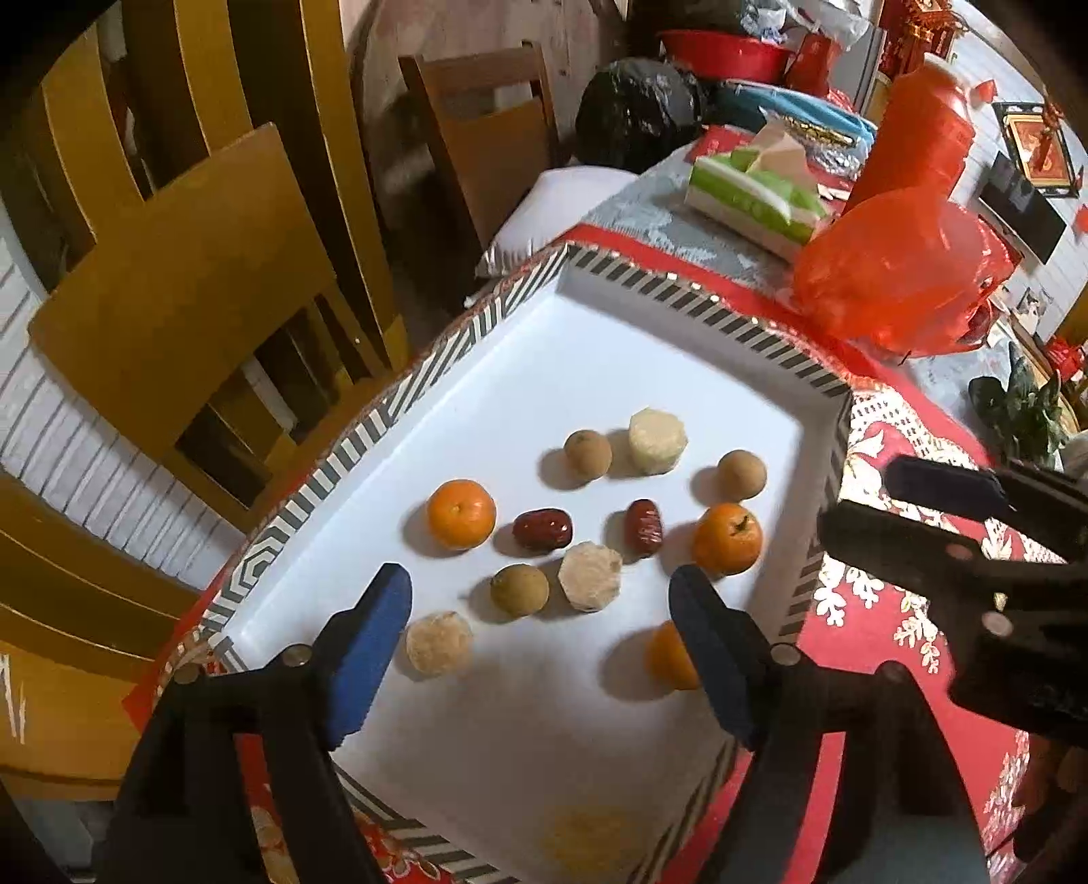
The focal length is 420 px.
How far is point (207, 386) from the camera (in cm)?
39.5
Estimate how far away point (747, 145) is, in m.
0.321
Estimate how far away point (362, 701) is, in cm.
7.3
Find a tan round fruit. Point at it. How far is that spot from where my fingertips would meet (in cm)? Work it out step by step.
Where the fingertips would meet: pixel (540, 565), depth ~ 13.1 cm
Tan round fruit: pixel (519, 590), depth ~ 16.7 cm
Forward = object depth - fingertip depth = 16.7 - 13.1 = 3.6 cm
Right of the fingertips ~ -0.9 cm
Down from the fingertips ~ 2.1 cm
Total distance = sqrt(forward**2 + right**2 + down**2) = sqrt(3.6**2 + (-0.9)**2 + 2.1**2) = 4.3 cm
